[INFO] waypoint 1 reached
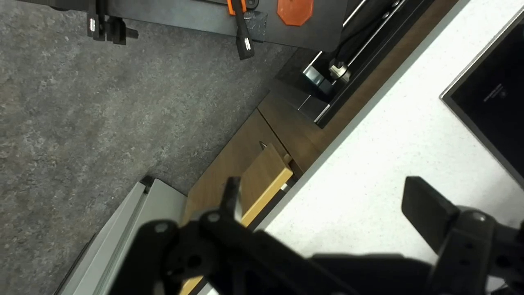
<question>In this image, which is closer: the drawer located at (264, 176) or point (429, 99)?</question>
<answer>point (429, 99)</answer>
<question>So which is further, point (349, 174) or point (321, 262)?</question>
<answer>point (349, 174)</answer>
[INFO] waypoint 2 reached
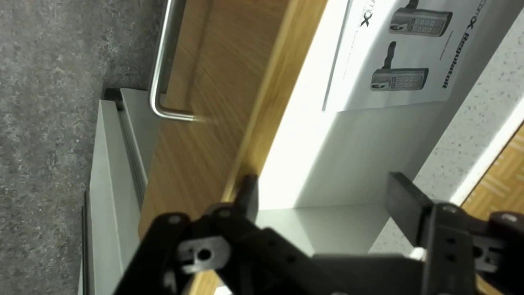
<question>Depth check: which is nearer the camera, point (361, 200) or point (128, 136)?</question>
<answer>point (361, 200)</answer>
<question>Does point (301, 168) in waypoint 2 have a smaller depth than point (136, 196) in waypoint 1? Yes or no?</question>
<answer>Yes.</answer>
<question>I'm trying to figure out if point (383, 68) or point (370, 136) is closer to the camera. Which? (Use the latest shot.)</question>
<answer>point (383, 68)</answer>
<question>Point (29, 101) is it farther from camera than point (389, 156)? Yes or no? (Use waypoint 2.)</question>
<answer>Yes.</answer>
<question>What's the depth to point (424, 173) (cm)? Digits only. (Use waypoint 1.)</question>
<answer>48.8</answer>
